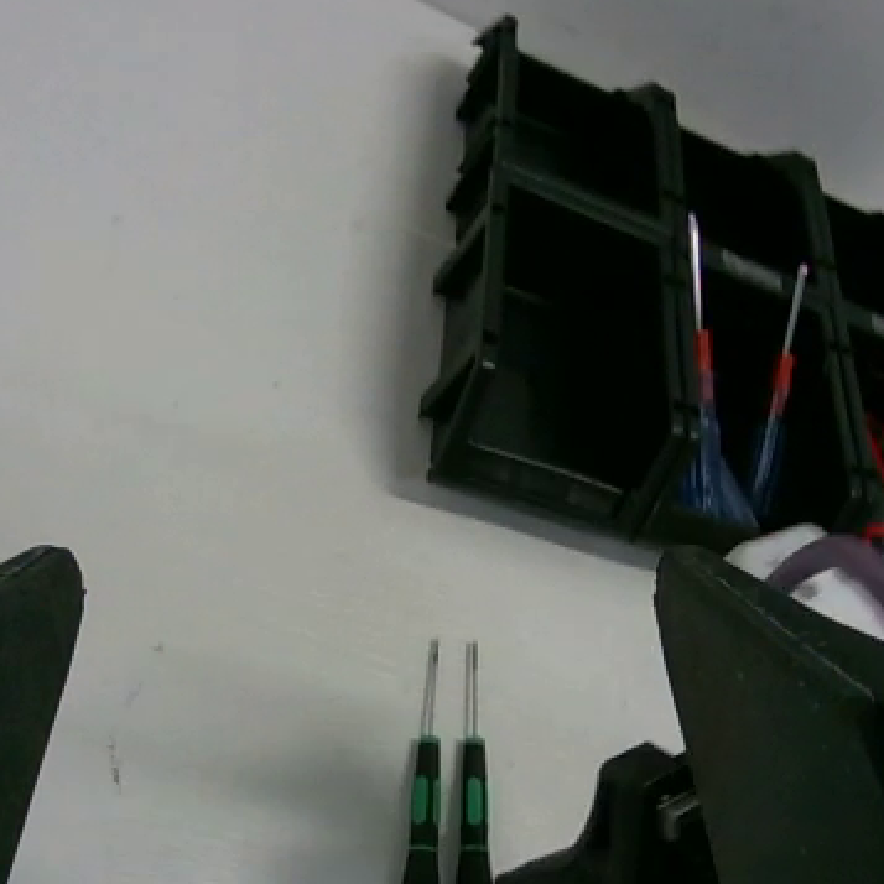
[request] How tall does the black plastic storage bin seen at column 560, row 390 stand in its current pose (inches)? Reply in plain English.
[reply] As it sits, the black plastic storage bin seen at column 560, row 390 is 3.0 inches tall.
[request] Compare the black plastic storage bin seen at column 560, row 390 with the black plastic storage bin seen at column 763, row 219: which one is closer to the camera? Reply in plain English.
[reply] For the black plastic storage bin seen at column 560, row 390 versus the black plastic storage bin seen at column 763, row 219, closer to the camera is the black plastic storage bin seen at column 560, row 390.
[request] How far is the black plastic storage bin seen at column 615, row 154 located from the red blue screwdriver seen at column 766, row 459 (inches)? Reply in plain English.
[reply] The distance of the black plastic storage bin seen at column 615, row 154 from the red blue screwdriver seen at column 766, row 459 is about 9.0 inches.
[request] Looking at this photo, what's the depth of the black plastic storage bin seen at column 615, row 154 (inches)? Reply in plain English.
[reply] Looking through the camera, the black plastic storage bin seen at column 615, row 154 is about 25.5 inches away.
